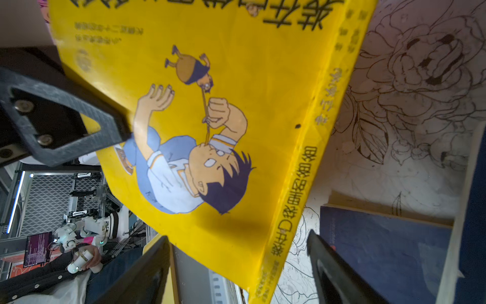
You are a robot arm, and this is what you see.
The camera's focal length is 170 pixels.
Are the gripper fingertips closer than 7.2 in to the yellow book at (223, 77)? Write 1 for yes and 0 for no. 1
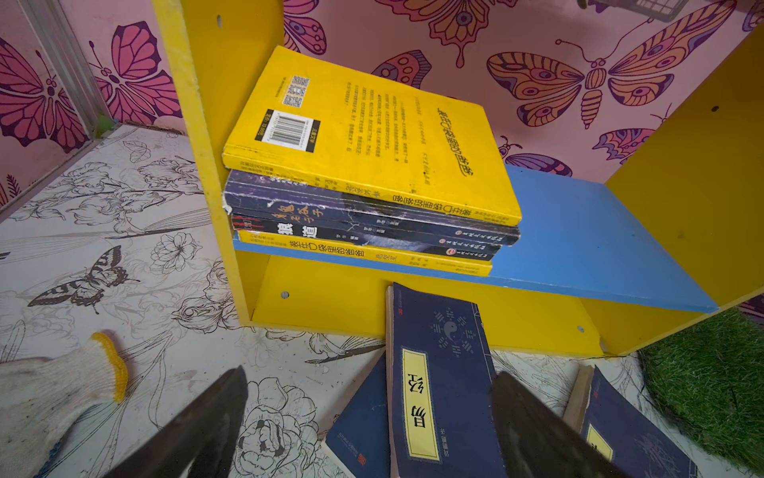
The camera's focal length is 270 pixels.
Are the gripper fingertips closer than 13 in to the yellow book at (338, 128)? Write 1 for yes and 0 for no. 1
